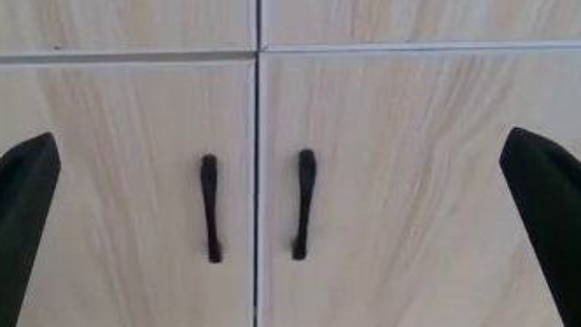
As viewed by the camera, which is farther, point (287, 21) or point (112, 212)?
point (112, 212)

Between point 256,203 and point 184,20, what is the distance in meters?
0.19

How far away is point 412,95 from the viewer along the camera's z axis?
0.40 metres

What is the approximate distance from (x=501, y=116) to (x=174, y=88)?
0.781 ft

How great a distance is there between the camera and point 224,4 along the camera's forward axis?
322 mm

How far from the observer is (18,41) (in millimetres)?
325

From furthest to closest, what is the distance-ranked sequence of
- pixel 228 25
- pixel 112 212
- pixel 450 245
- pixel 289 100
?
pixel 450 245
pixel 112 212
pixel 289 100
pixel 228 25

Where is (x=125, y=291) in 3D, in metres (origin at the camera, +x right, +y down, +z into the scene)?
(-0.173, 0.133, 0.583)

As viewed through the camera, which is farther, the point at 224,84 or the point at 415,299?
the point at 415,299

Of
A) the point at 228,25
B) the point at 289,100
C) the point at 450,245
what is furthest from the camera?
the point at 450,245

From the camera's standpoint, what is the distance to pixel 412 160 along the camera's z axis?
0.45 meters

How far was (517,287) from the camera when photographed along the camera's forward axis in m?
0.65

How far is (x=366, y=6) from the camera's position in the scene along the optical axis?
337mm

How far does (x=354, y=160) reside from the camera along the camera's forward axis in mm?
444

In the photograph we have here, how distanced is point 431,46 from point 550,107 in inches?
4.88

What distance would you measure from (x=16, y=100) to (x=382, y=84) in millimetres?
242

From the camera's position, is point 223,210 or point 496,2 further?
point 223,210

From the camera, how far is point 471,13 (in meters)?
0.35

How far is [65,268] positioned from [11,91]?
0.792 ft

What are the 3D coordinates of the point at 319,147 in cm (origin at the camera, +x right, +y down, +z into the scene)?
(2.0, -1.2, 42.8)

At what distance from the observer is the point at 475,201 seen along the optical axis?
0.51 metres

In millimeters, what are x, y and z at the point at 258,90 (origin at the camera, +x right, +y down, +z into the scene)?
(-22, -48, 375)

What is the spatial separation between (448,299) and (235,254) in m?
0.26
